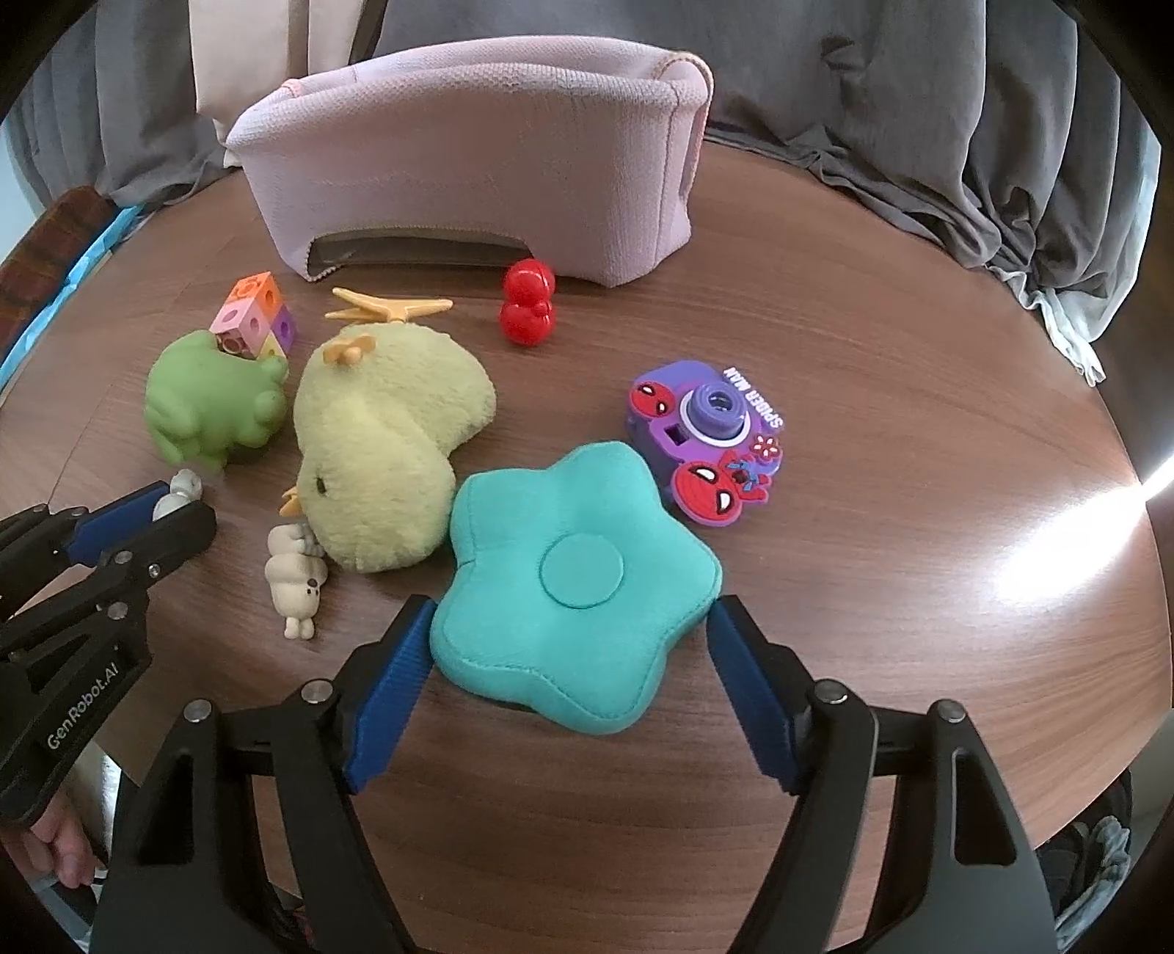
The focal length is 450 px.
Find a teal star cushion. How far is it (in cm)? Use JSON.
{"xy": [580, 573], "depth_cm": 10.9}
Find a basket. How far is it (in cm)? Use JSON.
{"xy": [477, 147], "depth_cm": 13.8}
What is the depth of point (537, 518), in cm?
11.7
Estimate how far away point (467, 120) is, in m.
0.126
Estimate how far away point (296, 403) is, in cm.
11.5
